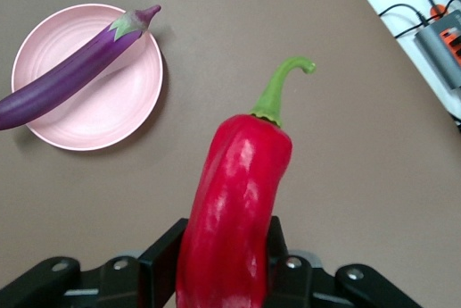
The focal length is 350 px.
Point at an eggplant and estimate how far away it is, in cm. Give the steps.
Location: (67, 79)
Endpoints: (66, 58), (85, 85)
Apparent span = sqrt((85 - 66)^2 + (85 - 58)^2) = 33 px
Real span ≈ 3.8 cm
Distance = focal length * real span / apparent span = 350 * 3.8 / 33 = 40.3 cm
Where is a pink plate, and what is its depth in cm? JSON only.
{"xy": [135, 101], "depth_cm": 46.1}
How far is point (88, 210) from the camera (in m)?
0.446
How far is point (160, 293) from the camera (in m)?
0.095
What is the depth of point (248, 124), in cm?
14.1
